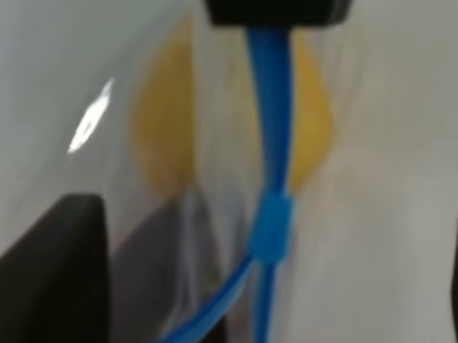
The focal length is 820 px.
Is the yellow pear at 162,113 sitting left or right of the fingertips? left
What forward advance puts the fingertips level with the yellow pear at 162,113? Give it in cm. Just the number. 21.7
